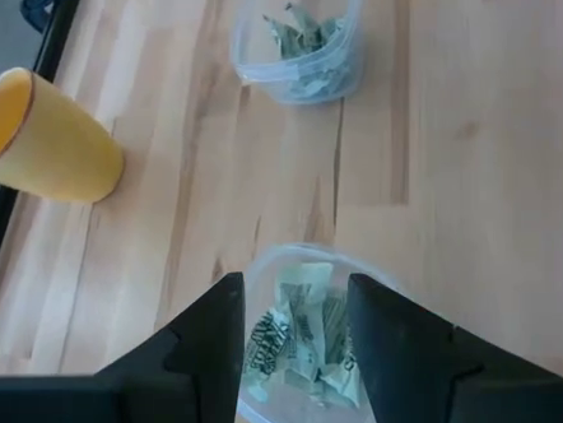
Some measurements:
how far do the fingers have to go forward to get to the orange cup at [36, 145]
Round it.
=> around 0.19 m
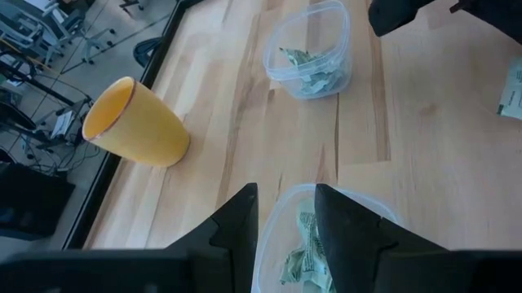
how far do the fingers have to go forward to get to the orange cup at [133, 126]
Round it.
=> around 0.18 m
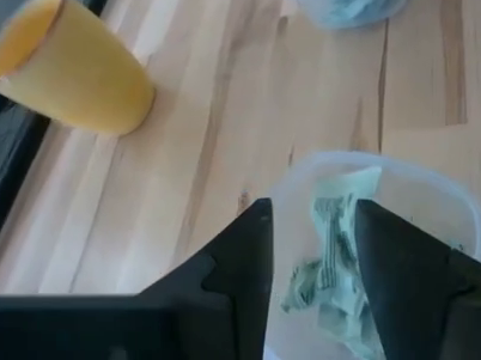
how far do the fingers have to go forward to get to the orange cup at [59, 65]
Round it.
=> around 0.17 m
